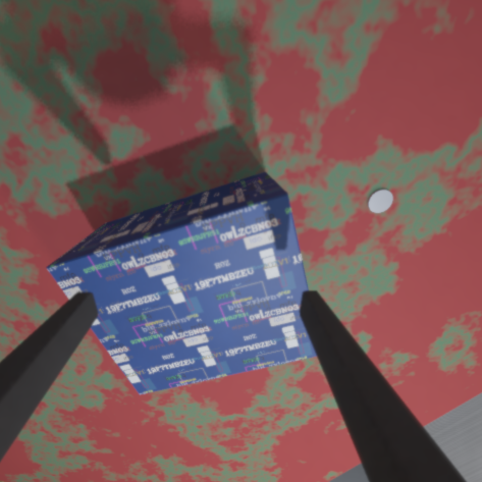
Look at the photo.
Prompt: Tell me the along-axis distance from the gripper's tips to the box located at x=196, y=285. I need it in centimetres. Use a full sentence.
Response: To be level with the box located at x=196, y=285, the gripper must still advance 3.1 cm.

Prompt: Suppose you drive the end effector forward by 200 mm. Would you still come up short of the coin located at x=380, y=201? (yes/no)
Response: No.

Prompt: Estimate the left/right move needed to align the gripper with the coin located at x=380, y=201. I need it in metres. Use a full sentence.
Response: I need to move sideways to line up with the coin located at x=380, y=201, and the move is 0.131 m to the right.

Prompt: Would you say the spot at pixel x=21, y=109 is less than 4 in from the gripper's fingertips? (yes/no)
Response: No.

